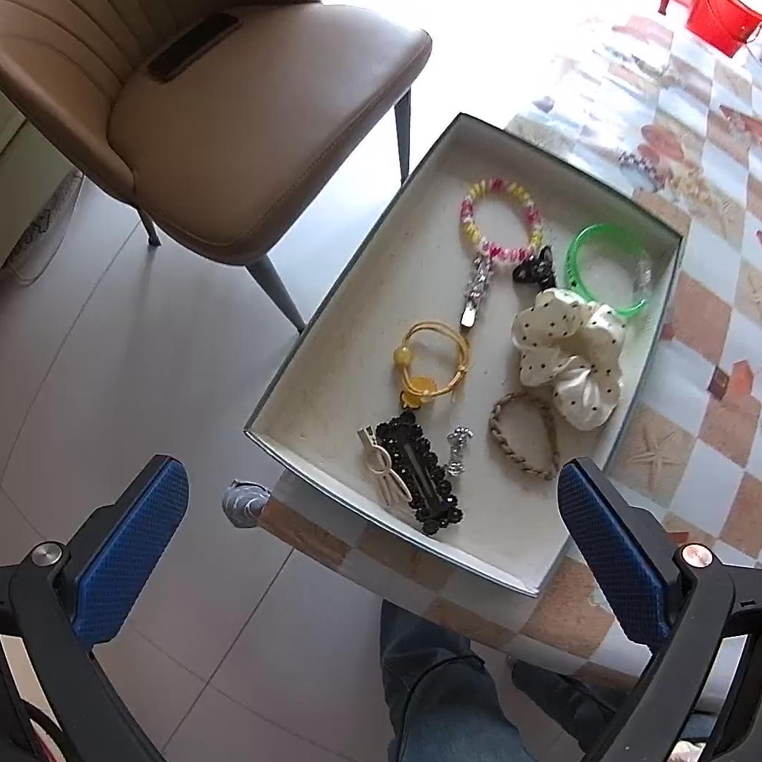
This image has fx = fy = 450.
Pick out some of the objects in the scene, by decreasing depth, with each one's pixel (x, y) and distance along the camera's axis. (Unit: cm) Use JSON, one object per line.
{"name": "green bracelet", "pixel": [618, 237], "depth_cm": 31.4}
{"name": "colorful beaded bracelet", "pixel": [500, 255], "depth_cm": 31.1}
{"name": "white shallow tray", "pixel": [339, 379], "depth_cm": 30.0}
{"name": "black beaded hair clip", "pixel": [538, 270], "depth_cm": 29.9}
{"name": "yellow hair tie", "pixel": [416, 390], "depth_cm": 28.5}
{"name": "silver hair clip", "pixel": [458, 440], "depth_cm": 28.1}
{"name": "black beaded hair clip", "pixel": [434, 503], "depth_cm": 26.8}

